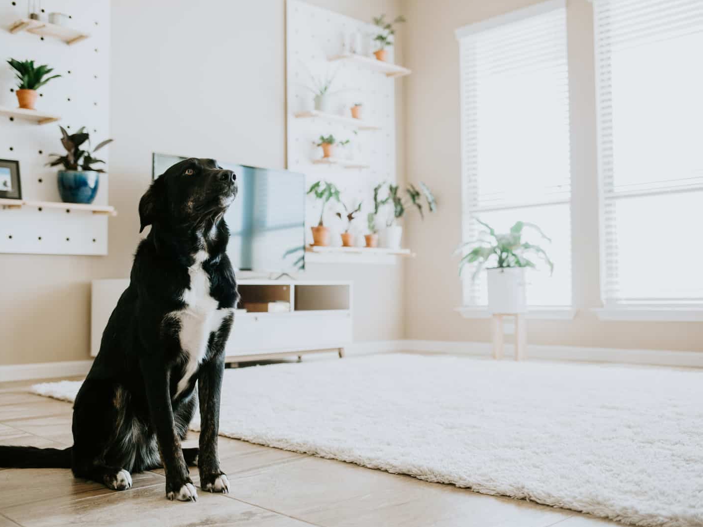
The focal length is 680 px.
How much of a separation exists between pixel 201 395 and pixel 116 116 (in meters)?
2.96

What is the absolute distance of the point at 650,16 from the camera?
4.48 meters

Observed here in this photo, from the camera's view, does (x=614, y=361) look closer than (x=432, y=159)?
Yes

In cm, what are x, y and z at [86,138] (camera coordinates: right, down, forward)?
(-142, -67, 366)

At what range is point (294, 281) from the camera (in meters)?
4.44

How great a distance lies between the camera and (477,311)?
5234mm

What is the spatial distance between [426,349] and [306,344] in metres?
1.45

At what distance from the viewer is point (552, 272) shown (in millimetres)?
4526

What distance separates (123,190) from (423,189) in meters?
2.54

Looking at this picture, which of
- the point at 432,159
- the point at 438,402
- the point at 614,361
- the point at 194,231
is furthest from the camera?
the point at 432,159

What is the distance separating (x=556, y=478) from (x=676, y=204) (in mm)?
3330

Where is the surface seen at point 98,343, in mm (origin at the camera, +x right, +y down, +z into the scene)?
(-1374, 438, 3709)

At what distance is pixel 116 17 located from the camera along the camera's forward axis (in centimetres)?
407

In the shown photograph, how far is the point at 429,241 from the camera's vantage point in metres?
5.63

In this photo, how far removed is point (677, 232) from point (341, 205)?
94.1 inches

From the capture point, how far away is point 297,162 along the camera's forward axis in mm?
5021

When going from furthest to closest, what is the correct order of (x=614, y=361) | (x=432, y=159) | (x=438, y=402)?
(x=432, y=159) > (x=614, y=361) > (x=438, y=402)

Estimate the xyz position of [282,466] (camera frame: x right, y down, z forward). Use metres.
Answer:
(-0.18, 0.52, 1.76)

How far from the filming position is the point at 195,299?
147 centimetres

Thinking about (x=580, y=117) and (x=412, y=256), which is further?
(x=412, y=256)

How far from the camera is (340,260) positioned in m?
5.26

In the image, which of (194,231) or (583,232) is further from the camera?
(583,232)

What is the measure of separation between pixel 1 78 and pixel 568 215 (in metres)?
3.66
